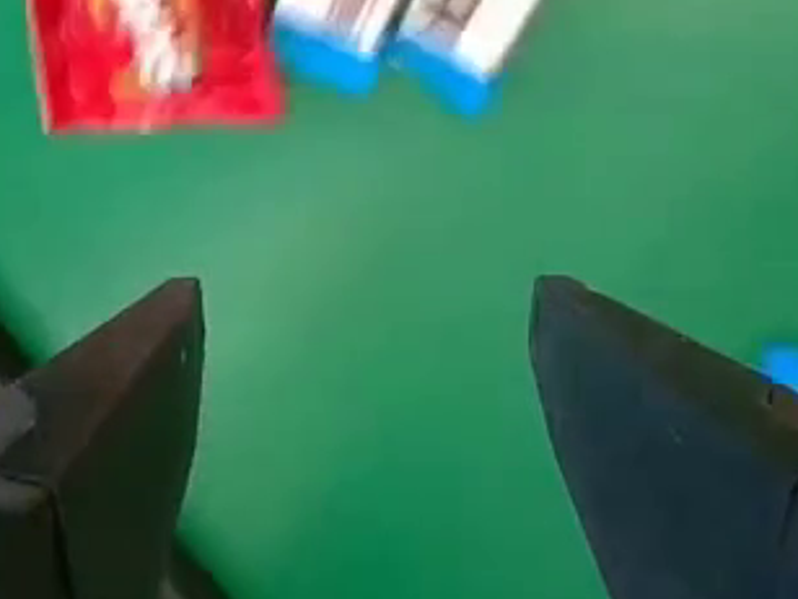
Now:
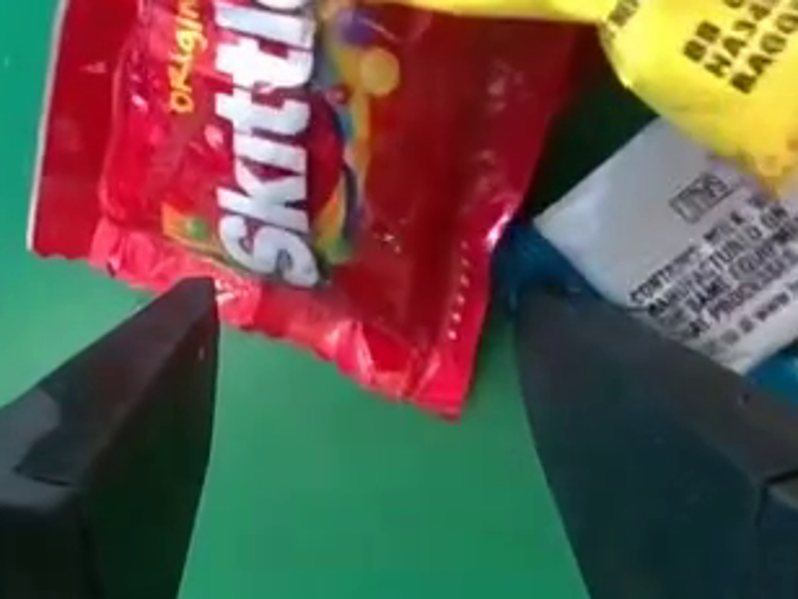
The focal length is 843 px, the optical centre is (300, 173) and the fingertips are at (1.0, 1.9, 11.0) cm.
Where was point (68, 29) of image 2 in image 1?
[35, 10]
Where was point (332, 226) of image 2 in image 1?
[193, 44]
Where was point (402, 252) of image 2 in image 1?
[226, 43]
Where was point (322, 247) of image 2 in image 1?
[191, 56]
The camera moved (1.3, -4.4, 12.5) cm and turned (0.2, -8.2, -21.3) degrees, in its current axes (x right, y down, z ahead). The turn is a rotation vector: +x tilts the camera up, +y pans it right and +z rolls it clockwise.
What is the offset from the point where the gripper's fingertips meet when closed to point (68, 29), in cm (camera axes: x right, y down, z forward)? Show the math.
Match in image 1: (35, 10)
Lens distortion: small
With the camera's turn undone = (35, 10) rotated by (-0.2, 8.2, 21.3) degrees = (234, -43)
Disparity in x = 234 - 68 = 166 px
Pixels from centre = 234 - 300 = -66 px
Depth = (focal length * move right - pixels from centre * move ahead) / disparity = (843 * 1.3 - (-66) * 12.5) / 166 = (1095.9 - (-825)) / 166 = 1920.9 / 166 = 11.6 cm
Right of the camera = (x - centre x) * depth / focal length = (68 - 300) * 11.6 / 843 = -3.2 cm
Down from the camera = (y - centre y) * depth / focal length = (29 - 173) * 11.6 / 843 = -2.0 cm
From the fingertips = (right, down, depth) - fingertips = (-3.2, -2.0, 11.6) - (1.0, 1.9, 11.0) = (-4.2, -3.9, 0.6) cm
Between the fingers? no
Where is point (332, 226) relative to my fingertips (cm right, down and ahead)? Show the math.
Match in image 1: (193, 44)
Lens distortion: small
With the camera's turn undone = (193, 44) rotated by (-0.2, 8.2, 21.3) degrees = (365, 40)
Disparity in y = 40 - 226 = -186 px
Pixels from centre = 40 - 173 = -133 px
Depth = (focal length * move down - pixels from centre * move ahead) / disparity = (843 * (-4.4) - (-133) * 12.5) / (-186) = (-3709.2 - (-1662.5)) / (-186) = -2046.7 / (-186) = 11.0 cm
Right of the camera = (x - centre x) * depth / focal length = (332 - 300) * 11.0 / 843 = 0.4 cm
Down from the camera = (y - centre y) * depth / focal length = (226 - 173) * 11.0 / 843 = 0.7 cm
From the fingertips = (right, down, depth) - fingertips = (0.4, 0.7, 11.0) - (1.0, 1.9, 11.0) = (-0.6, -1.2, 0.0) cm
Between the fingers? maybe
